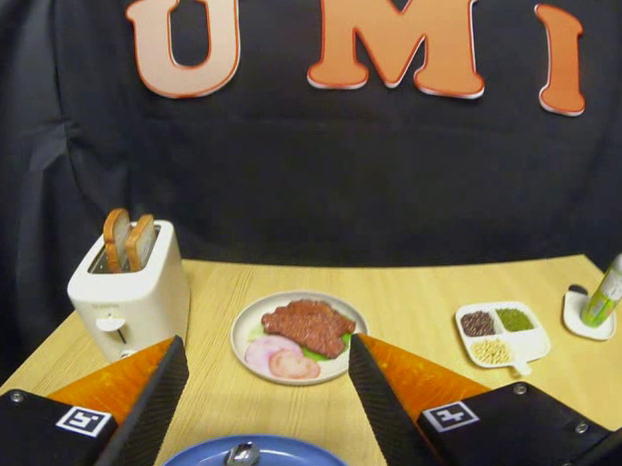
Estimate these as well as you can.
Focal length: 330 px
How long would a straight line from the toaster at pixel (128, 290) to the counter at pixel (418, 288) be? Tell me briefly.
Best guess: 19.8 inches.
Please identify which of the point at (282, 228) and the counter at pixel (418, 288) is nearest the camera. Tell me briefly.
Closer: the counter at pixel (418, 288)
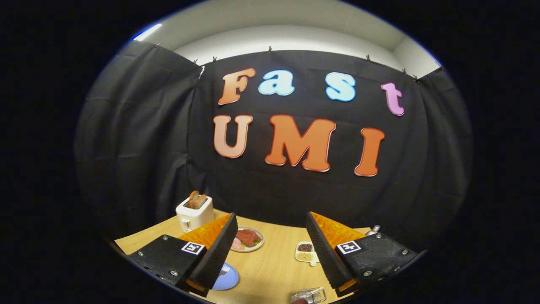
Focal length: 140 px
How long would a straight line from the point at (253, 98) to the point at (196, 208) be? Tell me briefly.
Best guess: 30.2 inches.
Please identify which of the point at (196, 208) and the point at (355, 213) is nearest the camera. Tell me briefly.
Closer: the point at (196, 208)
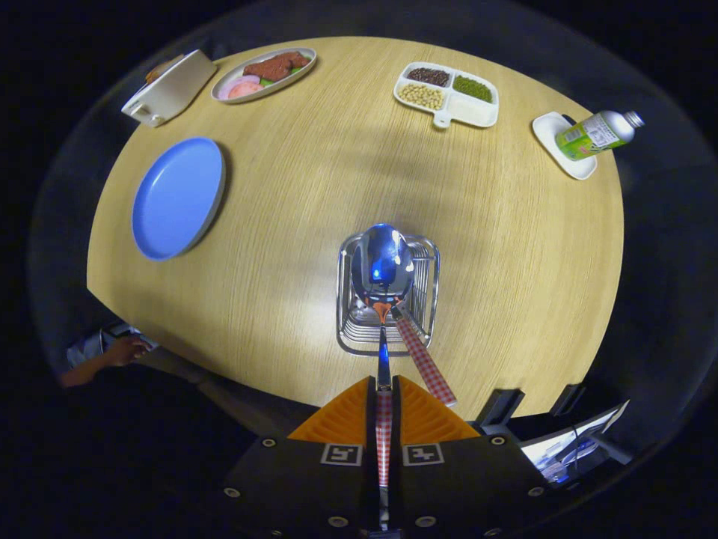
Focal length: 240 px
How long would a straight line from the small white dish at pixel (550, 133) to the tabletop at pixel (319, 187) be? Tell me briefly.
Best guess: 15.0 inches.
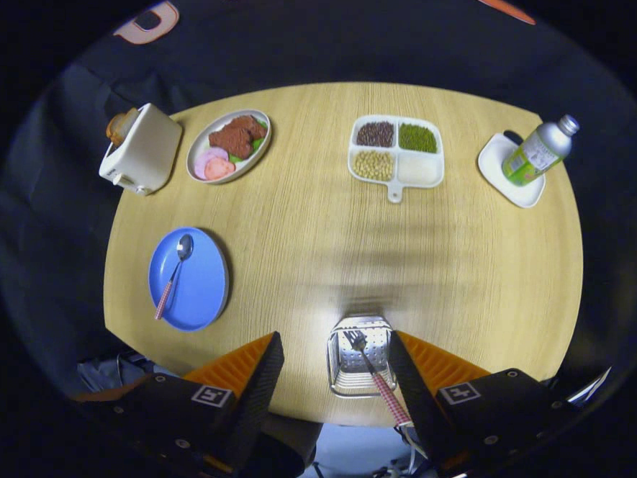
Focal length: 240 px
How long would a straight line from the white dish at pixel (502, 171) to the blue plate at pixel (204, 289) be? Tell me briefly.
Best guess: 22.3 inches.
